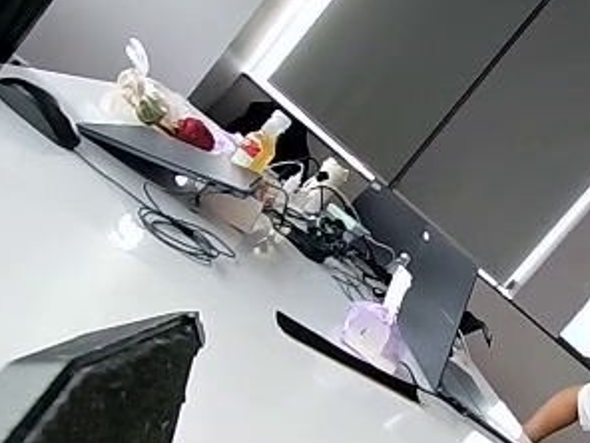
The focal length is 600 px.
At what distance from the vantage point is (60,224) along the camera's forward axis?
0.577m

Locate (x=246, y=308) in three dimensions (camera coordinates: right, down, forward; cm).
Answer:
(-5.6, 10.3, 72.2)

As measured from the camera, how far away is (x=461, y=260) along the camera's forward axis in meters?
1.042

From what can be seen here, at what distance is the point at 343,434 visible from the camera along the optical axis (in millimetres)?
573

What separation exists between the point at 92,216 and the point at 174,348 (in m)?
0.580

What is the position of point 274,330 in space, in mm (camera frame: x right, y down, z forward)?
(-24, 129, 718)

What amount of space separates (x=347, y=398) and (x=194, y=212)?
40.1cm

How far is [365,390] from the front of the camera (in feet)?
2.486

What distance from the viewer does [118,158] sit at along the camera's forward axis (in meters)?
0.926

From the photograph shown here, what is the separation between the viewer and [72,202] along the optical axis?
64.5cm

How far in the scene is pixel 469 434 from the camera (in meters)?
0.921

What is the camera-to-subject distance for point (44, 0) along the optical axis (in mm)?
914

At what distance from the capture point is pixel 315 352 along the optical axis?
2.462 feet

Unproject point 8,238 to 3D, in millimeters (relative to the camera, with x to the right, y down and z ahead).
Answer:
(-205, 15, 488)
